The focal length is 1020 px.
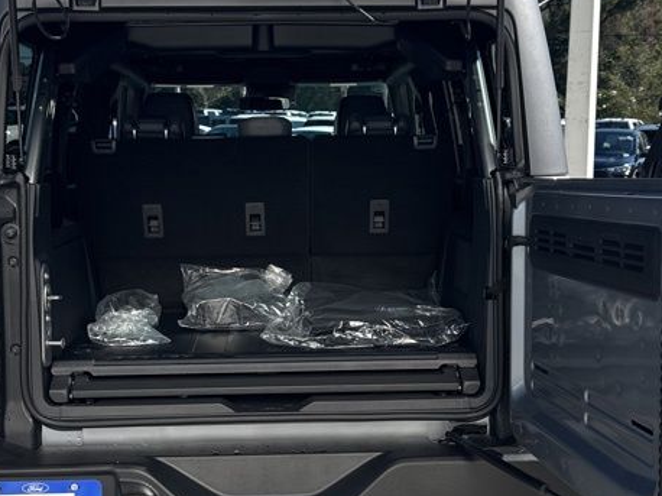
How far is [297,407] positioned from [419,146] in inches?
63.1

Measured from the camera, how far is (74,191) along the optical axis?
358cm

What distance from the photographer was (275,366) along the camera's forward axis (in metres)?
2.66

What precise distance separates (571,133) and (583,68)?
0.48 metres

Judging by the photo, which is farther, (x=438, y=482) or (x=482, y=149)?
(x=482, y=149)

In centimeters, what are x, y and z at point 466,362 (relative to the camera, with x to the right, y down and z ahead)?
(36, 30, 272)

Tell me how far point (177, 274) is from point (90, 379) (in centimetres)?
124

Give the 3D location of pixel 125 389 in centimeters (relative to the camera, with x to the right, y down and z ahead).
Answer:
(-53, 36, 262)

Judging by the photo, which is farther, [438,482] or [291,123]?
[291,123]

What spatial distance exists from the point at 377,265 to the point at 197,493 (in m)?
1.66

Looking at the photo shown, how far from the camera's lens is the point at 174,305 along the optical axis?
12.7ft

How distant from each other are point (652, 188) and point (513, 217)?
0.60 m

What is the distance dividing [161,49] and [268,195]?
0.69 metres

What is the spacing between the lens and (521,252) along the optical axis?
105 inches

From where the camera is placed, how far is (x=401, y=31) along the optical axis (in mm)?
3429

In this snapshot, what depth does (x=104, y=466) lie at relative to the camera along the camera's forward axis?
244 cm

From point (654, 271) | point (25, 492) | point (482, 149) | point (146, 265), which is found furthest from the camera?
point (146, 265)

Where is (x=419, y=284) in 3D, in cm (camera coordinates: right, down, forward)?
(34, 14, 398)

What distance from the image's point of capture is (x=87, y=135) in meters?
3.79

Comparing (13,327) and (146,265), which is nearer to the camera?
(13,327)

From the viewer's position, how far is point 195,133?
429cm

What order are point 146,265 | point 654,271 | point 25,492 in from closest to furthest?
point 654,271, point 25,492, point 146,265

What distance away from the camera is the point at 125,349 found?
9.98ft
